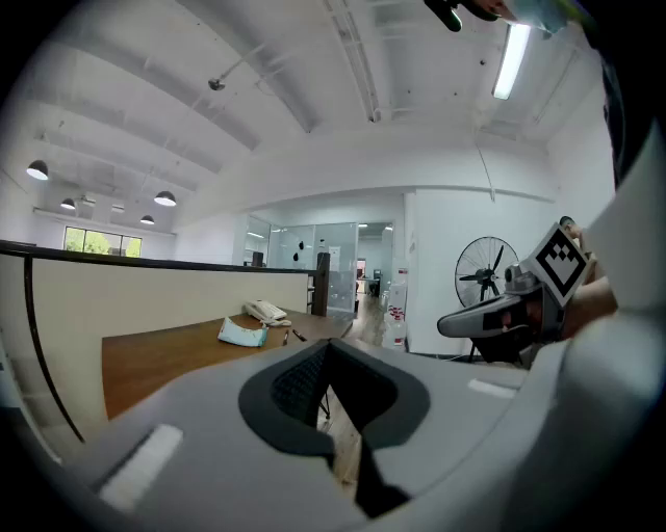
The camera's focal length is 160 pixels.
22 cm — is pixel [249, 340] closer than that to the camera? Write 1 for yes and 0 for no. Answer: 0
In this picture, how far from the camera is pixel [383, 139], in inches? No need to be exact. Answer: ~78 in
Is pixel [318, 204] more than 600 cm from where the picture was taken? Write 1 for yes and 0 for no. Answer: 0
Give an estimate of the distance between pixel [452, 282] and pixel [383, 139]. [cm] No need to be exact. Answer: ~226 cm
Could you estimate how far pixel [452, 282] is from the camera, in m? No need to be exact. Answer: ~1.53 m
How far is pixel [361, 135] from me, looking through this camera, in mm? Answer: ~2137 mm
